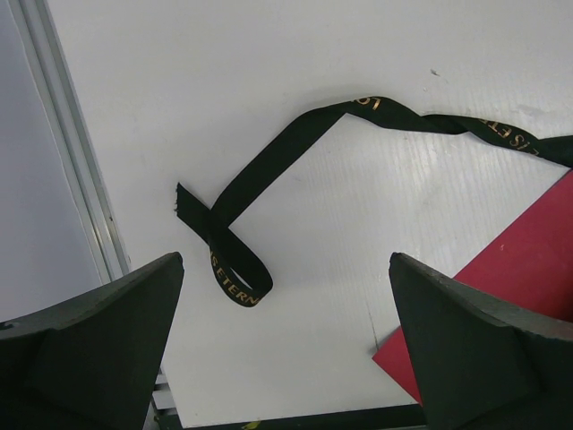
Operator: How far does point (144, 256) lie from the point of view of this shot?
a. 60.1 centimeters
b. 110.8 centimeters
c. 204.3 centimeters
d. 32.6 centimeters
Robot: d.
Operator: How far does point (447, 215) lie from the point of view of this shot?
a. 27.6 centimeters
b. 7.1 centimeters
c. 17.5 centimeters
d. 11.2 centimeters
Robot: a.
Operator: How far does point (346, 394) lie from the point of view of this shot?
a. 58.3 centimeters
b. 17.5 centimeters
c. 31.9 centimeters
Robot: c.
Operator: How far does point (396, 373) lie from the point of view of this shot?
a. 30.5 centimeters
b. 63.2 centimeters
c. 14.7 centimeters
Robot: a.
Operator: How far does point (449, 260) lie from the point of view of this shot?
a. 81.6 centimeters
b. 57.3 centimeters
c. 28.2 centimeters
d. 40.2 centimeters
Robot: c.
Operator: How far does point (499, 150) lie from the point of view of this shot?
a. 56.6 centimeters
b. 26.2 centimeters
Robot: b.
